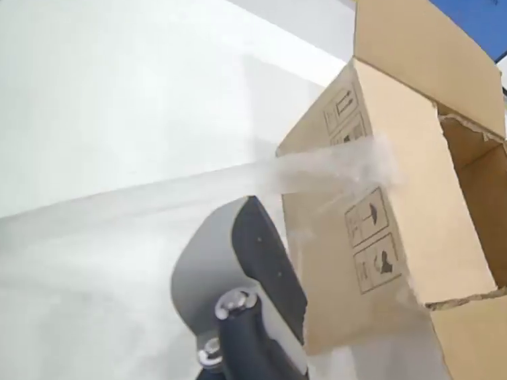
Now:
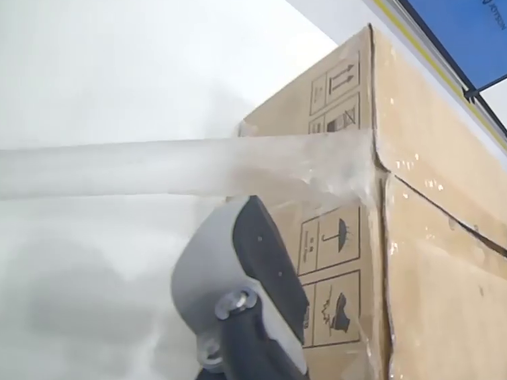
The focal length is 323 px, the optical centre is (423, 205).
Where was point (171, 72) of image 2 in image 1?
[228, 114]
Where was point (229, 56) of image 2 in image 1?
[262, 93]
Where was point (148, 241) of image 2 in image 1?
hidden
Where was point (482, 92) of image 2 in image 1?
hidden
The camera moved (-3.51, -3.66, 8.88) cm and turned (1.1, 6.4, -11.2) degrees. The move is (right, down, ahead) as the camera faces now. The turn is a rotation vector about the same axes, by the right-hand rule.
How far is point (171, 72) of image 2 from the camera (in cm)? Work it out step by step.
In image 1: (228, 114)
Lens distortion: too large to triangulate
Depth ≈ 25.5 cm
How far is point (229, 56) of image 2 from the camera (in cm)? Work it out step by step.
In image 1: (262, 93)
Lens distortion: too large to triangulate
Depth ≈ 30.8 cm
